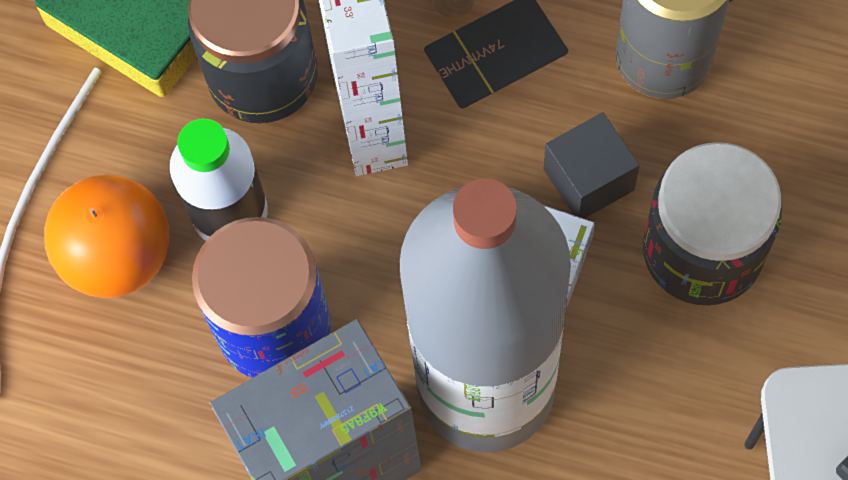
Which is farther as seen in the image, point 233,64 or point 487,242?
point 233,64

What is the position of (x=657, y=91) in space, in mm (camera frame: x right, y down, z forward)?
(156, -99, 1161)

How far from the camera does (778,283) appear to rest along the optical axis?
1127mm

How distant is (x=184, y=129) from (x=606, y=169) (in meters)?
0.269

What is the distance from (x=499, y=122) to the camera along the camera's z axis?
46.21 inches

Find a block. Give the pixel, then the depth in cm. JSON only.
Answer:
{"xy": [590, 166], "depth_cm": 111.3}

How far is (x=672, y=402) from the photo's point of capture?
110.2 cm

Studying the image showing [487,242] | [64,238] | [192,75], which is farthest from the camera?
[192,75]

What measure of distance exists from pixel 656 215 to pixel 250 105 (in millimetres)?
280

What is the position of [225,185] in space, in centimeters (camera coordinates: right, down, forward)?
(-12.2, -3.4, 106.8)

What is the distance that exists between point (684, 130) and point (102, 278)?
39.7cm

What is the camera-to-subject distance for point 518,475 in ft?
3.573

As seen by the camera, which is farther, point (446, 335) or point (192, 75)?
point (192, 75)

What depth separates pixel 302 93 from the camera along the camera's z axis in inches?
45.78

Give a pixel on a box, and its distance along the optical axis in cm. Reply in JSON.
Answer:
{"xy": [323, 415], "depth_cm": 94.7}

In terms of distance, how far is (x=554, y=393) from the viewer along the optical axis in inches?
42.90

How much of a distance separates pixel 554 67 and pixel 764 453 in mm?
297

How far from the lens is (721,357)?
1111 millimetres

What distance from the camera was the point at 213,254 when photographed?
103.0 centimetres
